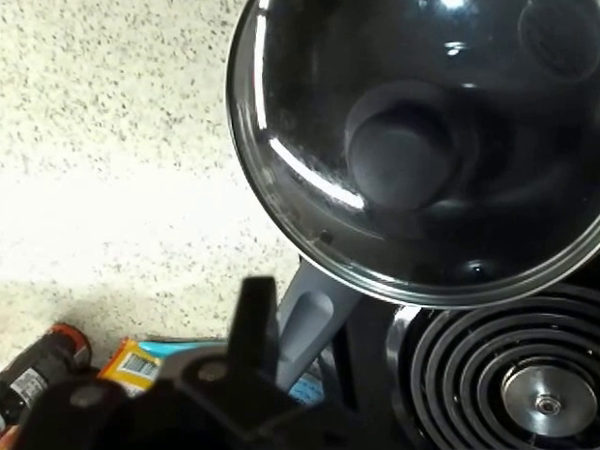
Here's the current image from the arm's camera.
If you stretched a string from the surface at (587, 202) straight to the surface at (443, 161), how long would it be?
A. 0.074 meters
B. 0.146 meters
A
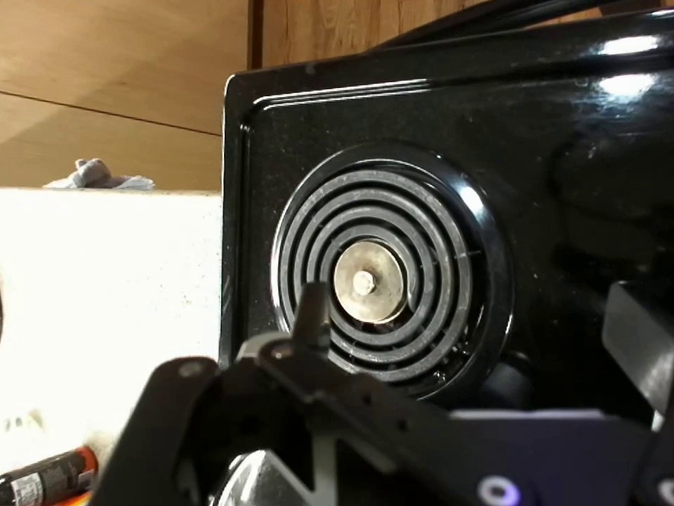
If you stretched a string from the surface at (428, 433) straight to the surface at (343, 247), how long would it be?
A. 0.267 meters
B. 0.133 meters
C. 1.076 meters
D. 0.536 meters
A
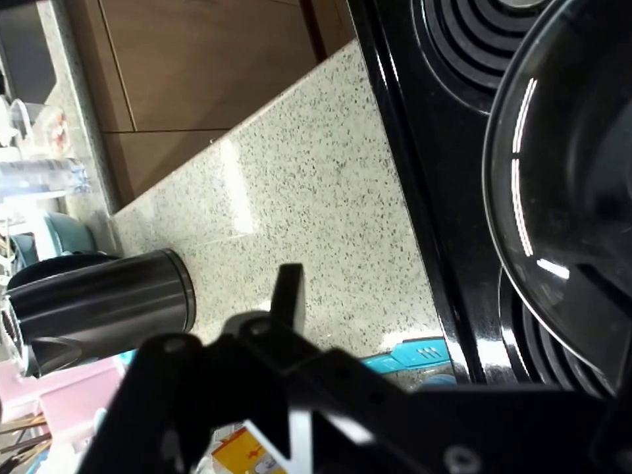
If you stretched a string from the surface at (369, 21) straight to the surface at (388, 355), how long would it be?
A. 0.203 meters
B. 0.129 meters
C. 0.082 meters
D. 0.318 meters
D
